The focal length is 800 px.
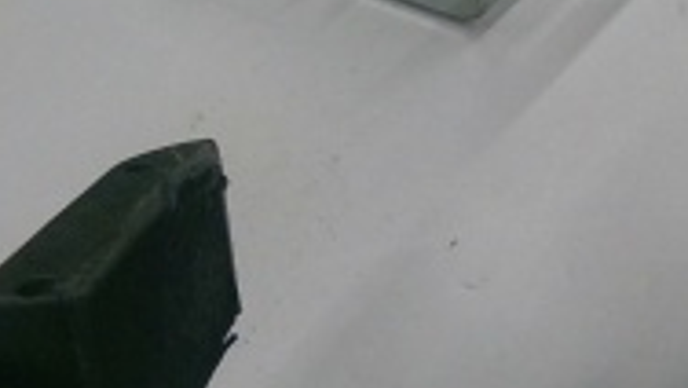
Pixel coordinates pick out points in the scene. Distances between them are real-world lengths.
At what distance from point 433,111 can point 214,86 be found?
0.068 meters

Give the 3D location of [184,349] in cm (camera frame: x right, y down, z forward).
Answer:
(-1.8, 1.8, 9.4)

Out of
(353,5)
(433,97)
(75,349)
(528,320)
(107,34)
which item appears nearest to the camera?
(75,349)

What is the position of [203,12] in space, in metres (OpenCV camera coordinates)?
(-0.040, -0.053, 0.246)

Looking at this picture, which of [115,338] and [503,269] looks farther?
[503,269]

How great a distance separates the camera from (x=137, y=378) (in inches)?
3.26

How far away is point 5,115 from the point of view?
0.255 meters

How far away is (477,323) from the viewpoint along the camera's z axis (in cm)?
14.1

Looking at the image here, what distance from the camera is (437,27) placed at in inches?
7.77

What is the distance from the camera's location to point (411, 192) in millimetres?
168

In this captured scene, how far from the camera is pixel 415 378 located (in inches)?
5.50

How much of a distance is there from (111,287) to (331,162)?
0.107 metres

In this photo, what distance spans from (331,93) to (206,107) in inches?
1.43

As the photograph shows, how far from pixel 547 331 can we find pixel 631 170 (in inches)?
1.46

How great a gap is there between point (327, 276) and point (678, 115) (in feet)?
0.254

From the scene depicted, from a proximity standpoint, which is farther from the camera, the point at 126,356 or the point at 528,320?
the point at 528,320

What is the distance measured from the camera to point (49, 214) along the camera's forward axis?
215 millimetres

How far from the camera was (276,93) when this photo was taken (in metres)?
0.207

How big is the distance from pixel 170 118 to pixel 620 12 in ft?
0.385

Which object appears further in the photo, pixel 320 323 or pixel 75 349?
pixel 320 323

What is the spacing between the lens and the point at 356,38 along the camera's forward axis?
20.8 centimetres

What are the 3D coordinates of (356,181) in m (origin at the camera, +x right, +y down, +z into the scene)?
(0.003, -0.003, 0.176)

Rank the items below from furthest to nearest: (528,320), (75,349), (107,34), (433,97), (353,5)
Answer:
(107,34) → (353,5) → (433,97) → (528,320) → (75,349)
